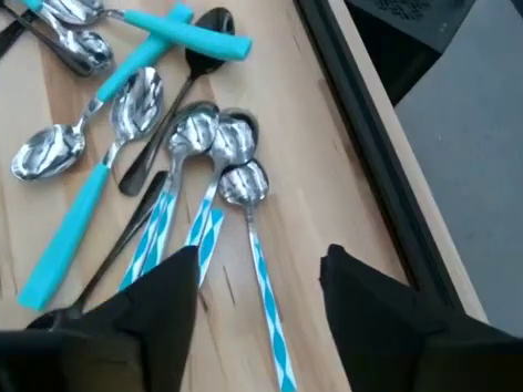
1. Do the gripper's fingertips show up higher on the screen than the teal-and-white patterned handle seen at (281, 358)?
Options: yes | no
yes
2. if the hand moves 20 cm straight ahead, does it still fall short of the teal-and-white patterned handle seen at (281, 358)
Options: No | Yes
No
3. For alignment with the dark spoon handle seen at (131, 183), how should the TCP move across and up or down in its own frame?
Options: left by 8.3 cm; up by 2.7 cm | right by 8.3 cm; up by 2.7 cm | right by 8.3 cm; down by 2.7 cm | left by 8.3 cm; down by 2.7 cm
left by 8.3 cm; down by 2.7 cm
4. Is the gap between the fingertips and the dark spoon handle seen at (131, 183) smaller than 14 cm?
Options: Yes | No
No
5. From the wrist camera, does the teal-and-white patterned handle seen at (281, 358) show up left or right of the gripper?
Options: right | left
right
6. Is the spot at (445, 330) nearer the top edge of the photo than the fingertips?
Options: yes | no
no
